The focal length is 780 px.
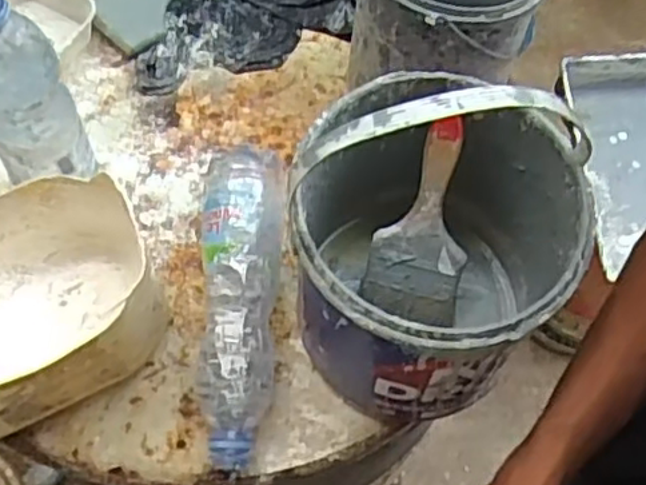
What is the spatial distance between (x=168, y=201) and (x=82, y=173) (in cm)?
8.2

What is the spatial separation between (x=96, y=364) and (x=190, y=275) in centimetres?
13.8

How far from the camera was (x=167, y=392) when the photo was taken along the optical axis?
24.18 inches

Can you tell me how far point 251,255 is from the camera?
1.935ft

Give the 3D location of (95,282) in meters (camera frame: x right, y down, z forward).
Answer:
(-0.183, 0.031, 0.638)

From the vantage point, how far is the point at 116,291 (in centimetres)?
63.6

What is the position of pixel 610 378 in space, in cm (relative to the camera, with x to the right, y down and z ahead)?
(17.0, 7.9, 47.1)

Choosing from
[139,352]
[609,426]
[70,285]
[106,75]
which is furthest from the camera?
[106,75]

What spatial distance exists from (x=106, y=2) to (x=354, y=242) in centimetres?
35.8

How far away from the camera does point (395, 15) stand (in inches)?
23.62

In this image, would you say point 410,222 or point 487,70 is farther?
point 487,70

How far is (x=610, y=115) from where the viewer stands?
127.1cm

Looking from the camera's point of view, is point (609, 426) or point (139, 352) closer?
point (609, 426)

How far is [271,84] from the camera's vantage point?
73.7cm

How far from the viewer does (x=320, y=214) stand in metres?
0.649

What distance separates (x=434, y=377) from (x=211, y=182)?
23.5cm

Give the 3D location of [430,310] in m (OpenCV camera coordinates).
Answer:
(0.083, 0.051, 0.610)

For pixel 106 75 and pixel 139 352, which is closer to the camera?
pixel 139 352

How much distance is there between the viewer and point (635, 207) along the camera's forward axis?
3.943 feet

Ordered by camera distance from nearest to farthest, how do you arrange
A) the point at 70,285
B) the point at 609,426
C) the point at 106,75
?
the point at 609,426 → the point at 70,285 → the point at 106,75

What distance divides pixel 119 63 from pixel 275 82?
0.150 m

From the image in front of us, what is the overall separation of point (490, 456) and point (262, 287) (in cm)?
103.9

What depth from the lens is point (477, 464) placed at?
149.1 centimetres
